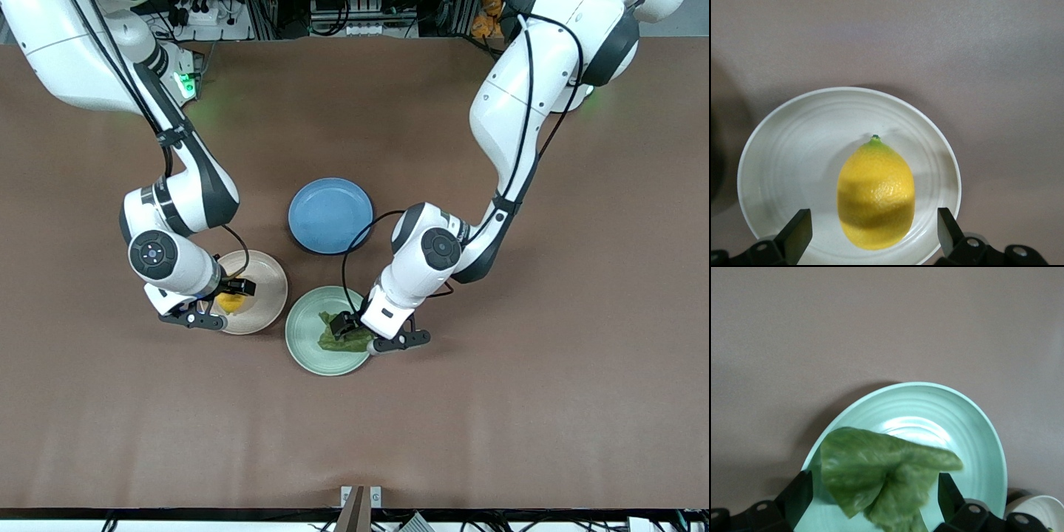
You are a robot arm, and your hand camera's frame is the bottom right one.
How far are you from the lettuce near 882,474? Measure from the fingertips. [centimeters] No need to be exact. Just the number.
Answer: 1
